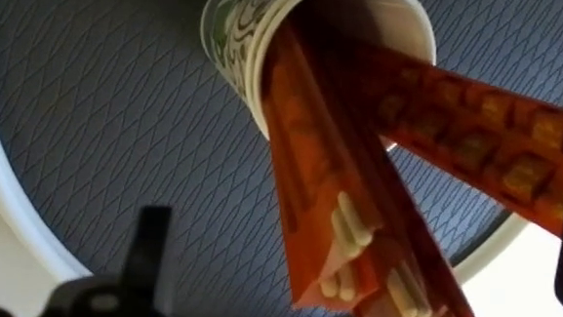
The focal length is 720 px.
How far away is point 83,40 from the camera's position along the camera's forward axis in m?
0.383

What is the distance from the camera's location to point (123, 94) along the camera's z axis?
402 mm

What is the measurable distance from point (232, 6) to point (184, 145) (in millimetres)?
103

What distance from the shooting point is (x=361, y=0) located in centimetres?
34.0

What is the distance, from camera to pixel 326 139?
240 mm

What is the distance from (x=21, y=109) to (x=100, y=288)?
0.962 ft

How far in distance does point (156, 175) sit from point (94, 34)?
92 mm

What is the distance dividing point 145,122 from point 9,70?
0.081 metres

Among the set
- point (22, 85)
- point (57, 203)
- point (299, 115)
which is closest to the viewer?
point (299, 115)

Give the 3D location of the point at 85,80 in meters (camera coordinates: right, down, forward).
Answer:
(-0.109, -0.043, 0.391)

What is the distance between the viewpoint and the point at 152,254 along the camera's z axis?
0.132 metres

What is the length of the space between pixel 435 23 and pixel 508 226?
6.69 inches

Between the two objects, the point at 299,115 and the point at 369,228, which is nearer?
the point at 369,228

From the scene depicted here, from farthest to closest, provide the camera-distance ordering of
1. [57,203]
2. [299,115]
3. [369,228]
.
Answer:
[57,203] → [299,115] → [369,228]

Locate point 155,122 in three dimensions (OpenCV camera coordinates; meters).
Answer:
(-0.074, -0.021, 0.414)

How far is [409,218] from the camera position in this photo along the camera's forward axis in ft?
0.795

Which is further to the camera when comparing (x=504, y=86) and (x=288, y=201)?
(x=504, y=86)

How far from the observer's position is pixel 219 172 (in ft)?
1.447

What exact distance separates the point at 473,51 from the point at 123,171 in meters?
0.245

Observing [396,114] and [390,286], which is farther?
[396,114]

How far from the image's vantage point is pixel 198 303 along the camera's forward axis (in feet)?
1.518

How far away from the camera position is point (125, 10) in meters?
0.387

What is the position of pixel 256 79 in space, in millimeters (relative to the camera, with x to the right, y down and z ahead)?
(-11, -33, 297)
